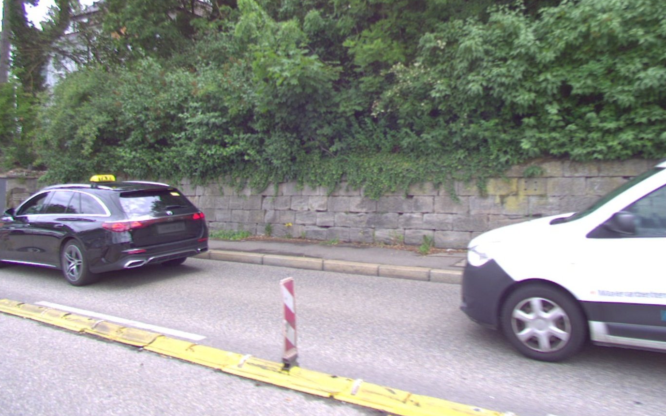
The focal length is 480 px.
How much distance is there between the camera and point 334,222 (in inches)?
377

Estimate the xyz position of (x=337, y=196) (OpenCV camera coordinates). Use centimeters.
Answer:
(9, -22, 957)

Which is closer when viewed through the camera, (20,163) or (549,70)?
(549,70)

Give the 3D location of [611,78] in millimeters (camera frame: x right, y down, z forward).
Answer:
(3998, -1810, 6773)

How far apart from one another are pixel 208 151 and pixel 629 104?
7.92 meters

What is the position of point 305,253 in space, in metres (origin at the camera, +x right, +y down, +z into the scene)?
(-0.48, 0.76, 8.42)

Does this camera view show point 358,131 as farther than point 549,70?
Yes

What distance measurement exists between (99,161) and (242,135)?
5.51 m

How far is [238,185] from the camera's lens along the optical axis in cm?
1091

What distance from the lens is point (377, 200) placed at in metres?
9.03

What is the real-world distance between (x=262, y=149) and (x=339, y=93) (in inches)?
83.1

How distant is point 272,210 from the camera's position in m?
10.6

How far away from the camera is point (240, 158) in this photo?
35.4 ft

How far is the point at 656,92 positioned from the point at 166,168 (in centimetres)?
1029

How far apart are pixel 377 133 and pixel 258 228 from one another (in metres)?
3.29

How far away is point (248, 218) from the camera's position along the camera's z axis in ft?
35.4

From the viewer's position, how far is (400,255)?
25.8 feet

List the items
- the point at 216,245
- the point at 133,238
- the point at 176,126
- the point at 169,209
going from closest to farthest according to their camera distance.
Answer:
the point at 133,238 → the point at 169,209 → the point at 216,245 → the point at 176,126

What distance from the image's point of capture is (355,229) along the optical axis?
9329mm

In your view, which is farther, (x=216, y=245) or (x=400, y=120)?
(x=400, y=120)

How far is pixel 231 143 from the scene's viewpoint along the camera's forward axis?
1112 cm

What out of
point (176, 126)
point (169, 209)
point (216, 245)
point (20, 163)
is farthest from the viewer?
point (20, 163)

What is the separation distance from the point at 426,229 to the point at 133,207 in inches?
188
